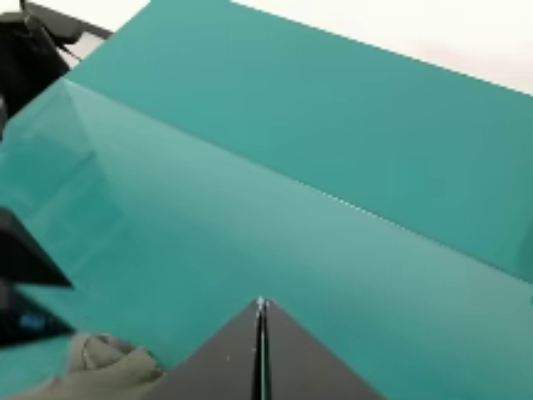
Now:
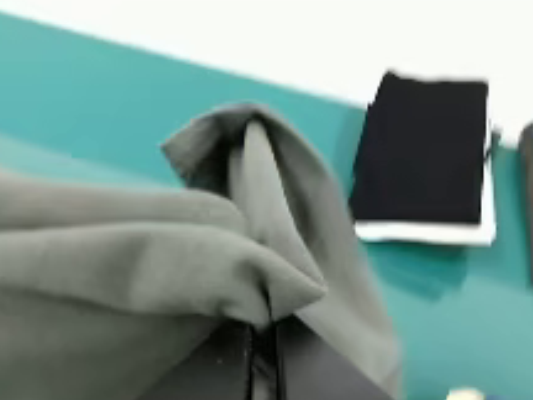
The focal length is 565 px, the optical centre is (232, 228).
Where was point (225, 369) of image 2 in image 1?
on the gripper
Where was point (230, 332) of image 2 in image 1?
on the gripper
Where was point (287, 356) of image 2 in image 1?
on the gripper
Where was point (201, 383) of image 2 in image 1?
on the gripper
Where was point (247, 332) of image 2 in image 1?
on the gripper
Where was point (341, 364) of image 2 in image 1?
on the gripper
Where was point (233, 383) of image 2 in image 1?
on the gripper
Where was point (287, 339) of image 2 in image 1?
on the gripper
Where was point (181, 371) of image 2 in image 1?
on the gripper
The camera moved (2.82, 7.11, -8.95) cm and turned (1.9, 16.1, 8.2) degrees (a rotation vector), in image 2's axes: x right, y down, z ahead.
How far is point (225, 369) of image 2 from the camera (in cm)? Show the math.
In image 1: it moves with the camera, so can't triangulate
Estimated depth ≈ 11.9 cm
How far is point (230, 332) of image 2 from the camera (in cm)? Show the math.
In image 1: it moves with the camera, so can't triangulate
Estimated depth ≈ 14.0 cm
